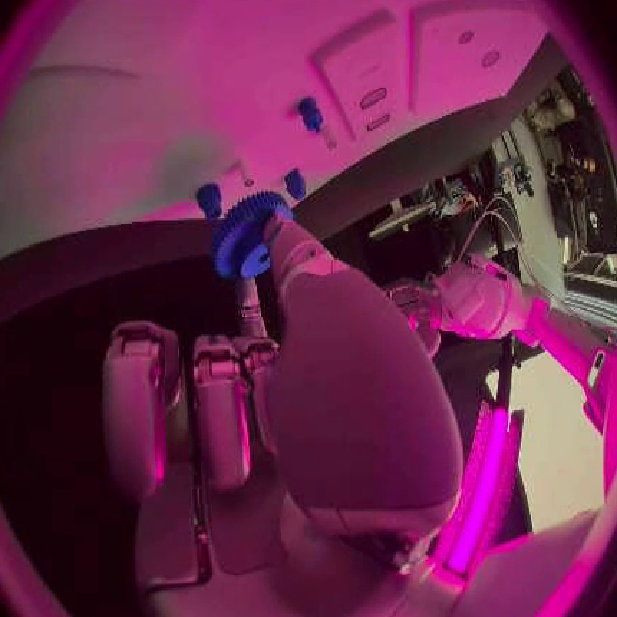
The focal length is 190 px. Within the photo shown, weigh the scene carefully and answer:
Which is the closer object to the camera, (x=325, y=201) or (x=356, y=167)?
(x=356, y=167)

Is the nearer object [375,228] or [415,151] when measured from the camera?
[415,151]

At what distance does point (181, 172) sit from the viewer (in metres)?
0.114

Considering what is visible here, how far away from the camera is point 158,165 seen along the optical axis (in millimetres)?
93

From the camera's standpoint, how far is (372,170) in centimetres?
27.8

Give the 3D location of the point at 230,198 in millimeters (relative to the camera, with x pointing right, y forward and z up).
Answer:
(-83, 186, 95)

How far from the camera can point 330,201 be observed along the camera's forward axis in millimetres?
352

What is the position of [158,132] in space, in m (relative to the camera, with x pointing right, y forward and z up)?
(-0.085, 0.073, 0.083)

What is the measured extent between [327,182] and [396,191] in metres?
0.303

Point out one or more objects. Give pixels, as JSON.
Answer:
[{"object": "gear", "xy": [247, 231]}, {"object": "board", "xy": [132, 132]}]

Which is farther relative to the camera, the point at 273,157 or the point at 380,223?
the point at 380,223

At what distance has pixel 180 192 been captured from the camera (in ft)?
0.433

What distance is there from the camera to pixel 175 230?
18.9 centimetres

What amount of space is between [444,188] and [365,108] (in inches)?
48.30

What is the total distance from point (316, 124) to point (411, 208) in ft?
4.826

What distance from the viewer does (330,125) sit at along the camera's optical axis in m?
0.145

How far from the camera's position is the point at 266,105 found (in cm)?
10.0

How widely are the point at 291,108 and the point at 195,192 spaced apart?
0.101 metres
